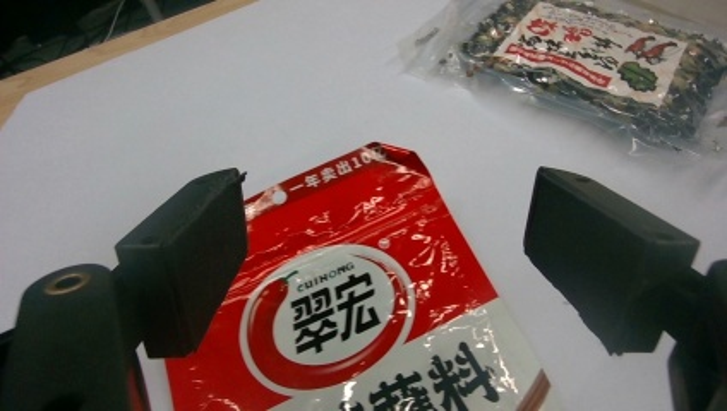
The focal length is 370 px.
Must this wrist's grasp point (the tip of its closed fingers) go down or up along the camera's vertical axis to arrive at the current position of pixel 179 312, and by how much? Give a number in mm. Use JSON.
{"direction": "down", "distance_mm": 25}

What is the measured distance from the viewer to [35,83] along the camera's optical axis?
1.103 ft

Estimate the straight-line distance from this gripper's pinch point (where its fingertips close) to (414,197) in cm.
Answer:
9.4

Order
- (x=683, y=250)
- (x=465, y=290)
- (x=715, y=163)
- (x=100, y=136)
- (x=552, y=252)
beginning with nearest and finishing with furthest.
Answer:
(x=683, y=250), (x=552, y=252), (x=465, y=290), (x=715, y=163), (x=100, y=136)

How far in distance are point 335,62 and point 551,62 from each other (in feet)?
0.56

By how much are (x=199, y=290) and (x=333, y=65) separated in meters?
0.27

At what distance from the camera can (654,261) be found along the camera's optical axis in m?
0.07

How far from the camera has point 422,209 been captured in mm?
197

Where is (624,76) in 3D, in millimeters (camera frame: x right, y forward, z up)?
(189, 266, 94)

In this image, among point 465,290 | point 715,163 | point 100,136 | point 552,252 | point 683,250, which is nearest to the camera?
point 683,250

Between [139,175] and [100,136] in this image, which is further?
[100,136]

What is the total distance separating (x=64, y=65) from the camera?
355mm

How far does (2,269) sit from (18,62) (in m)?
1.88

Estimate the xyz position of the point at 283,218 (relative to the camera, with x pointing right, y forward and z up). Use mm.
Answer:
(-42, 196, -6)

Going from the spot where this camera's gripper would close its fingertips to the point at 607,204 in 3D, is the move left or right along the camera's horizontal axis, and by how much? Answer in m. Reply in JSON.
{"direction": "right", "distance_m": 0.049}

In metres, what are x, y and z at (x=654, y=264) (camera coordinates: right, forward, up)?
(0.055, 0.070, -0.011)

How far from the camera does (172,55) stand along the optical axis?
335 mm

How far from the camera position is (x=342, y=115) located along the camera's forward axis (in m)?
0.28

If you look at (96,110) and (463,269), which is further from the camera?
(96,110)

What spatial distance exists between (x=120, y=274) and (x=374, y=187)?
0.466 feet

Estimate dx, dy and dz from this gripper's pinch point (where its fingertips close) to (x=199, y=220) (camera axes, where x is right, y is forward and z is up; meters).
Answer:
(-0.040, -0.028, -0.008)

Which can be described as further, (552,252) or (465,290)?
(465,290)

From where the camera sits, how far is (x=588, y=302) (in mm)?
84

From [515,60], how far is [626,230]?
0.821 ft

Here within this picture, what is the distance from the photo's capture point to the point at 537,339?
0.18m

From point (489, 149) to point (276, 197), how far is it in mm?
147

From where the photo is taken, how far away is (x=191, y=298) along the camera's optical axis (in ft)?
0.25
